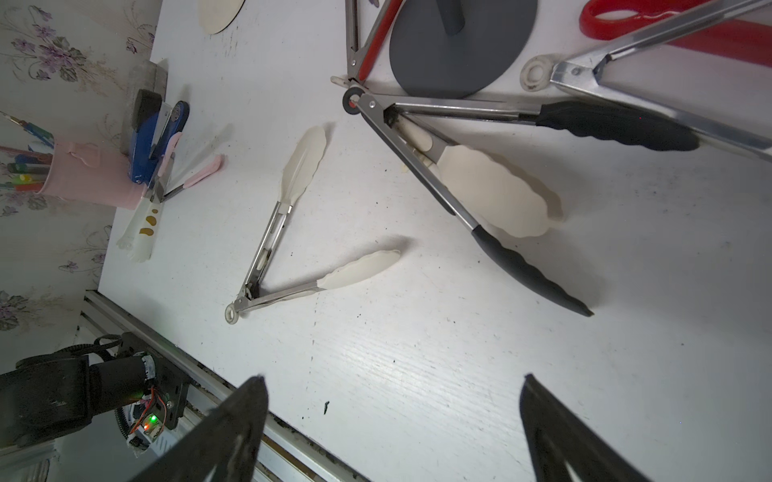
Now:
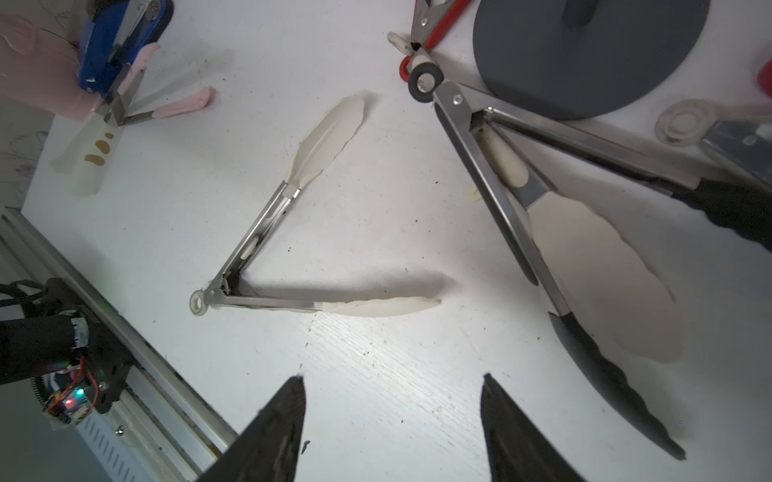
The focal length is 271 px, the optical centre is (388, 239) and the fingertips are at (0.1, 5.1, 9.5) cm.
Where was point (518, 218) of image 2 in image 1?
[430, 171]
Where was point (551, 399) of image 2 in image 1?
[498, 306]
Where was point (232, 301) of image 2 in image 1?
[255, 303]
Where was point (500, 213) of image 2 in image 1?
[418, 172]
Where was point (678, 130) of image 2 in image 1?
[534, 79]
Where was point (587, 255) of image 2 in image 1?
[477, 180]
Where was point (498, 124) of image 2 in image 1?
[408, 113]
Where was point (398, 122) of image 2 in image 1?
[352, 136]
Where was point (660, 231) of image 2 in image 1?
[544, 154]
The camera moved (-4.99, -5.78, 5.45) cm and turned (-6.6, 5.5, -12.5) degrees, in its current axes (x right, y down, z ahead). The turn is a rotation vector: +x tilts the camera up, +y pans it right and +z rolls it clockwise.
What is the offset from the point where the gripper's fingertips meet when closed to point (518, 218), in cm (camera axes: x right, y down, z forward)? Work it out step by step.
Match in image 1: (430, 171)
Lens distortion: small
With the camera's turn undone = (430, 171) rotated by (6.6, -5.5, 12.5) degrees = (422, 146)
Parallax in x = 422 − 518 = -96 px
Pixels from centre = 422 − 388 = 34 px
Depth = (focal length × move right − pixels from centre × move ahead) ÷ parallax = (271 × (-4.99) − 34 × 5.45) ÷ (-96) = (-1352.29 − 185.3) ÷ (-96) = -1537.59 ÷ (-96) = 16.0 cm
Right of the camera = (x − centre x) × depth ÷ focal length = (518 − 388) × 16.0 ÷ 271 = 7.7 cm
Down from the camera = (y − centre y) × depth ÷ focal length = (218 − 239) × 16.0 ÷ 271 = -1.2 cm
Offset = (right, down, depth) − fingertips = (7.7, -1.2, 16.0) − (0.1, 5.1, 9.5) = (7.6, -6.3, 6.5) cm
Between the fingers? no
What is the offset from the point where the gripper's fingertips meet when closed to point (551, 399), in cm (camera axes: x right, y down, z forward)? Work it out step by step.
Match in image 1: (498, 306)
Lens distortion: small
With the camera's turn undone = (498, 306) rotated by (6.6, -5.5, 12.5) degrees = (454, 290)
Parallax in y = 290 − 399 = -109 px
Pixels from centre = 290 − 239 = 51 px
Depth = (focal length × move down − pixels from centre × move ahead) ÷ parallax = (271 × (-5.78) − 51 × 5.45) ÷ (-109) = (-1566.38 − 277.95) ÷ (-109) = -1844.33 ÷ (-109) = 16.9 cm
Right of the camera ≈ 10.1 cm
Down from the camera ≈ 9.3 cm
Offset = (right, down, depth) − fingertips = (10.1, 9.3, 16.9) − (0.1, 5.1, 9.5) = (10.0, 4.2, 7.4) cm
Between the fingers? no
